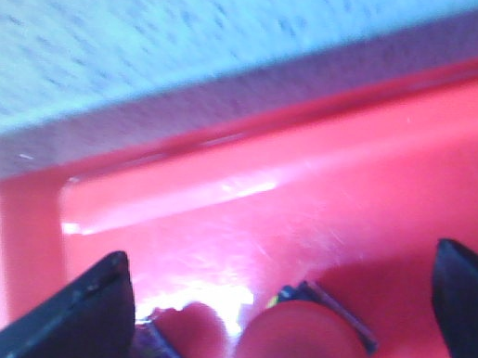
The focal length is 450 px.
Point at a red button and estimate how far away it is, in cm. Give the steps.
Position in the image: (300, 348)
Opposite edges: (238, 345), (363, 345)
Apparent span = 363 - 238 = 125 px
Actual span ≈ 3.1 cm
Distance from the camera = focal length · actual span / apparent span = 450 · 3.1 / 125 = 11.2 cm
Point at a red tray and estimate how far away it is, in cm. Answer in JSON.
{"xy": [355, 185], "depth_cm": 20.1}
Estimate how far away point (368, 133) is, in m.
0.204
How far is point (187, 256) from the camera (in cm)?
20.7
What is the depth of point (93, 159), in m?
0.179
